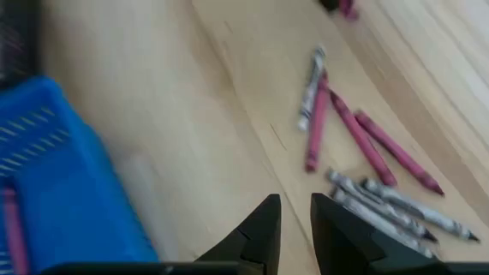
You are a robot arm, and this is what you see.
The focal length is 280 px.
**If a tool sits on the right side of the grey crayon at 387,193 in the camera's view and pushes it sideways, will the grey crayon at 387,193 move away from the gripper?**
no

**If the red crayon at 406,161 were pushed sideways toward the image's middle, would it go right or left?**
left

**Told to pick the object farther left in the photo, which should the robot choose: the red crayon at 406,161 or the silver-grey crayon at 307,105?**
the silver-grey crayon

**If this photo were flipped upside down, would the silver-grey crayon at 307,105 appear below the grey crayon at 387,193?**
yes

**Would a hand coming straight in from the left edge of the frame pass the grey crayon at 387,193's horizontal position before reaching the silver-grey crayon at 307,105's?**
no

